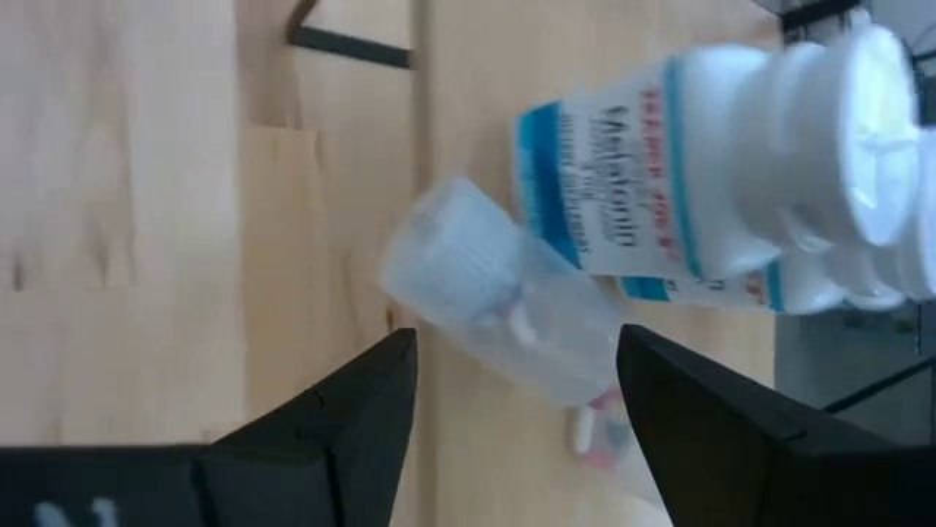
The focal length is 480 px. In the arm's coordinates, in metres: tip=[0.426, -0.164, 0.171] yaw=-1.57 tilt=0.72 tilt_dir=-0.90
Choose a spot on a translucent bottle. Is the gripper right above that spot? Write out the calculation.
Translucent bottle: at (503, 316)
Going straight down, the gripper lands at: (469, 340)
Error right in the picture ≈ 0.004 m
Error up in the picture ≈ 0.006 m
Picture right, in the arm's axes = (cos(yaw), sin(yaw)) = (cos(-1.57), sin(-1.57)) = (0.001, -1.000)
Picture up, in the arm's axes = (-sin(yaw), cos(yaw)) = (1.000, 0.001)
Move = error right × picture right + error up × picture up = 0.004 × (0.001, -1.000) + 0.006 × (1.000, 0.001) = (0.006, -0.004) m
New position = tip + move = (0.426, -0.164) + (0.006, -0.004) = (0.432, -0.168) m
Distance to move = √(0.006² + (-0.004)²) = 0.007 m
Lined up (within 0.02 m)? 0.007 < 0.02, so yes
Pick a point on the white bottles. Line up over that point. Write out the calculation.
White bottles: at (731, 161)
Going straight down, the gripper lands at: (469, 340)
Error right in the picture ≈ 0.019 m
Error up in the picture ≈ 0.037 m
Picture right, in the arm's axes = (cos(yaw), sin(yaw)) = (cos(-1.57), sin(-1.57)) = (0.001, -1.000)
Picture up, in the arm's axes = (-sin(yaw), cos(yaw)) = (1.000, 0.001)
Move = error right × picture right + error up × picture up = 0.019 × (0.001, -1.000) + 0.037 × (1.000, 0.001) = (0.037, -0.019) m
New position = tip + move = (0.426, -0.164) + (0.037, -0.019) = (0.463, -0.183) m
Distance to move = √(0.037² + (-0.019)²) = 0.042 m
Lined up before moving (within 0.02 m)? 0.042 ≥ 0.02, so no
